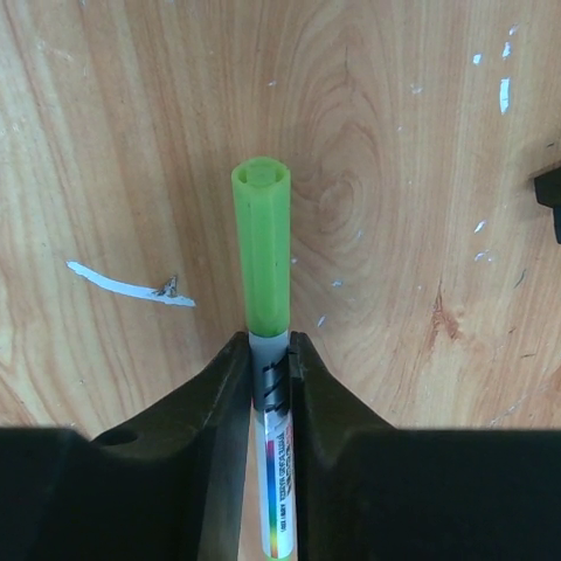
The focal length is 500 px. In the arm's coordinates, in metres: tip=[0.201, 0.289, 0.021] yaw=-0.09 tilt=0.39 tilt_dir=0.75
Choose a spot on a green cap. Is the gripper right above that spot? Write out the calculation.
Green cap: at (260, 178)
Spot straight below the gripper: (268, 335)
Error right in the picture: about -0.006 m
Error up in the picture: about 0.059 m
Picture right, in the arm's axes = (cos(yaw), sin(yaw)) = (cos(-0.09), sin(-0.09)) = (0.996, -0.090)
Picture up, in the arm's axes = (-sin(yaw), cos(yaw)) = (0.090, 0.996)
Move = error right * picture right + error up * picture up = -0.006 * (0.996, -0.090) + 0.059 * (0.090, 0.996) = (-0.001, 0.059) m
Target = tip + move = (0.201, 0.289) + (-0.001, 0.059) = (0.200, 0.348) m
Length of the move = sqrt((-0.001)^2 + 0.059^2) = 0.059 m
Lined up (within 0.02 m)? 0.059 >= 0.02, so no
